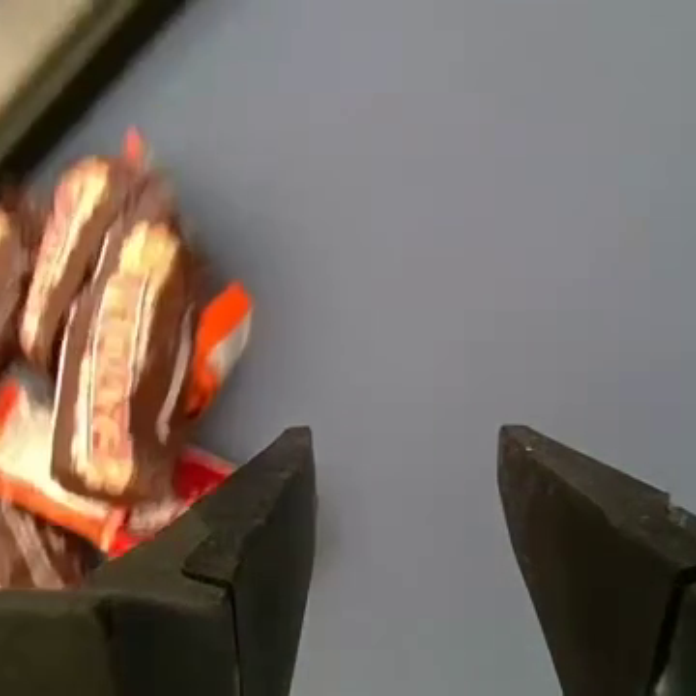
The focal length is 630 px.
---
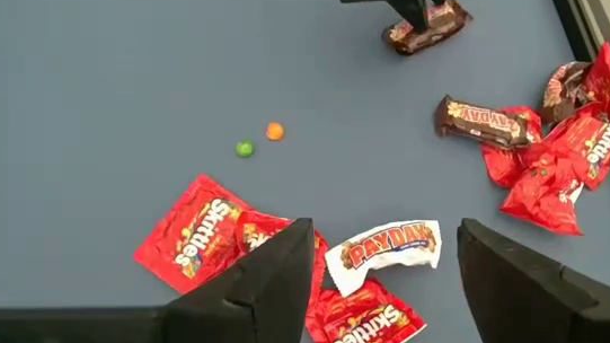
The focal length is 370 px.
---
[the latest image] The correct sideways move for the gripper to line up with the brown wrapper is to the right.
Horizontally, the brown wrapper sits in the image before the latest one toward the left.
